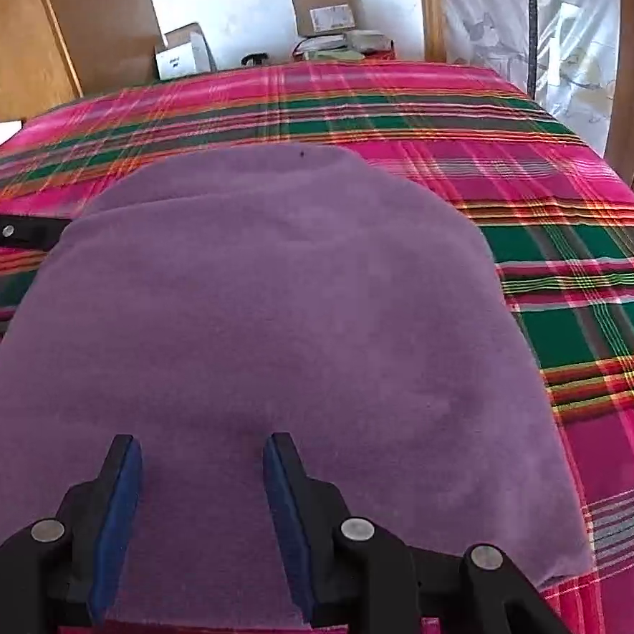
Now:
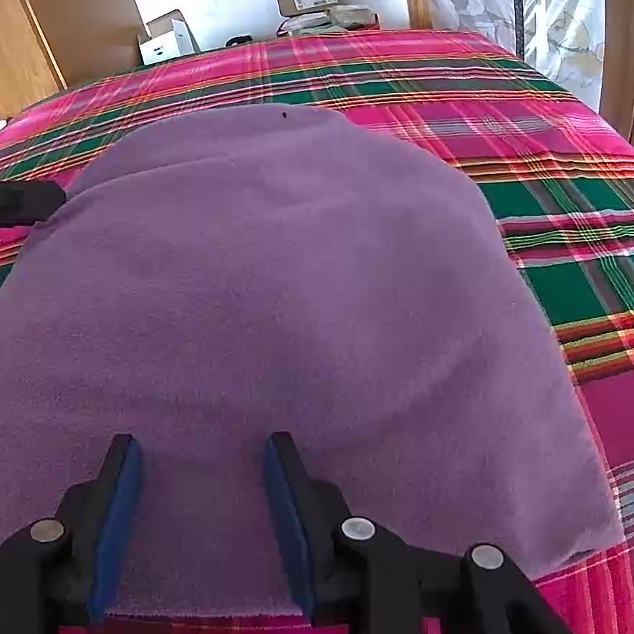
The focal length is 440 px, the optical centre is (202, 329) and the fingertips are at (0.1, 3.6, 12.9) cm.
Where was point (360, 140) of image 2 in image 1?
[371, 178]
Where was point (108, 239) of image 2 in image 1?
[123, 259]
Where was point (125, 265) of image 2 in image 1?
[138, 284]
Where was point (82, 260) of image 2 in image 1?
[97, 278]
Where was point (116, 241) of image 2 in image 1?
[130, 262]
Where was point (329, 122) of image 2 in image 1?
[343, 160]
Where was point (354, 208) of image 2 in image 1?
[363, 244]
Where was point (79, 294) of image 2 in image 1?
[92, 310]
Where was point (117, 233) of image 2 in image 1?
[132, 254]
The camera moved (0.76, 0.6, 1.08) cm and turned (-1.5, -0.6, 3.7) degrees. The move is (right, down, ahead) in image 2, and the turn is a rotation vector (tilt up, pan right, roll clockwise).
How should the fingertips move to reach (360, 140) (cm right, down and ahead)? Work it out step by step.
Match in image 1: (371, 178)
Lens distortion: too large to triangulate
Depth by eye ≈ 19.1 cm
Right of the camera ≈ 7.8 cm
Down from the camera ≈ -9.3 cm
From the fingertips = (right, down, depth) - fingertips = (7.8, -9.3, 19.1) - (0.1, 3.6, 12.9) = (7.7, -12.9, 6.2) cm
Between the fingers? no
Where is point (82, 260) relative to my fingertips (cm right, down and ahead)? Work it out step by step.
Match in image 1: (97, 278)
Lens distortion: too large to triangulate
Depth by eye ≈ 17.4 cm
Right of the camera ≈ -4.9 cm
Down from the camera ≈ -2.9 cm
From the fingertips = (right, down, depth) - fingertips = (-4.9, -2.9, 17.4) - (0.1, 3.6, 12.9) = (-5.0, -6.5, 4.5) cm
Between the fingers? no
